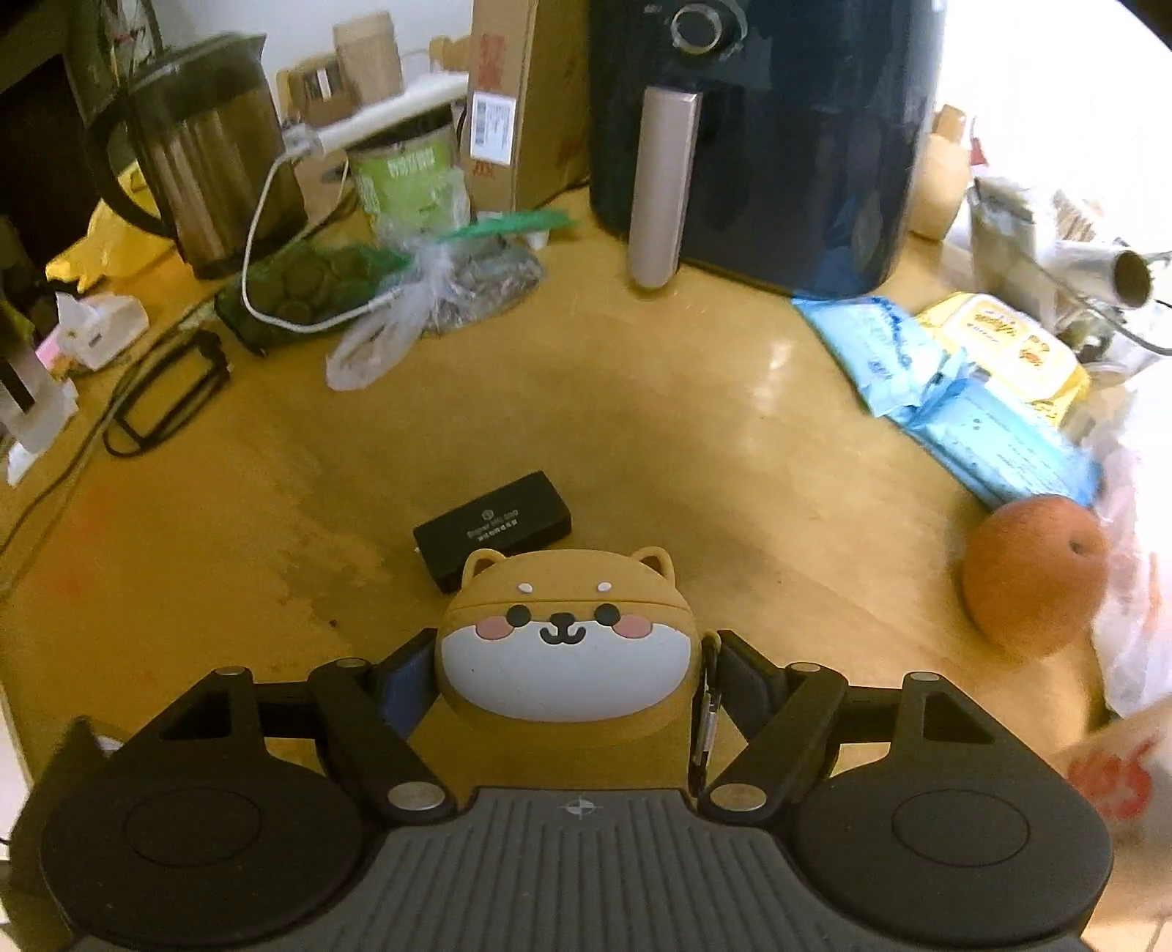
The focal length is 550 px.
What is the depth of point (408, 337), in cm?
34.3
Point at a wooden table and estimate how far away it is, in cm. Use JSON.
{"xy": [660, 440], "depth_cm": 29.1}
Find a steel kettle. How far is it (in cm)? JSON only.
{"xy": [213, 169], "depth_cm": 38.1}
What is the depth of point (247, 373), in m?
0.352
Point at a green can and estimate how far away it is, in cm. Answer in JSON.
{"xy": [407, 176], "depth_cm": 37.6}
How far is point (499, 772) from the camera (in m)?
0.199
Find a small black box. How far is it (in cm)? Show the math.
Pixel: (493, 529)
Edge pixels: (424, 564), (561, 498)
Size in pixels = sqrt((561 - 424)^2 + (564 - 498)^2) = 152 px
Real size: about 6.9 cm
Depth = focal length * real size / size in pixels = 550 * 6.9 / 152 = 25.0 cm
